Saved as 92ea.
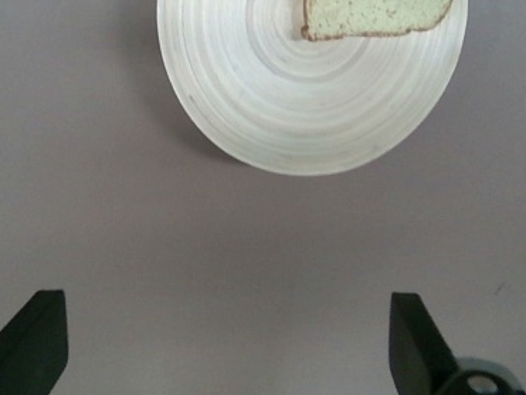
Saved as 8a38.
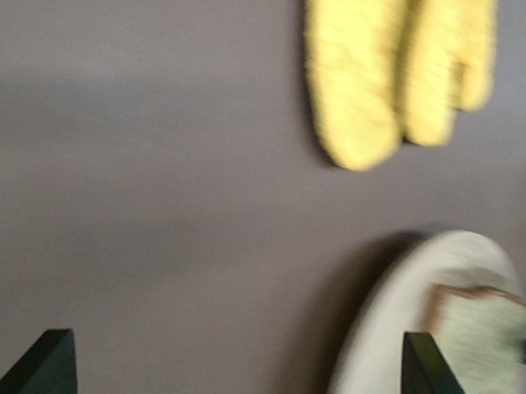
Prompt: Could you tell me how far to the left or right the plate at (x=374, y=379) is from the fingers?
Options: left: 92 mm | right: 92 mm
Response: right: 92 mm

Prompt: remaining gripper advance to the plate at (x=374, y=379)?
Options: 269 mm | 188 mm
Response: 269 mm

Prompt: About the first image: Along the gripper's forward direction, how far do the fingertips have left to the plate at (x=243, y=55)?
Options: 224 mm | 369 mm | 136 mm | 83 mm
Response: 369 mm

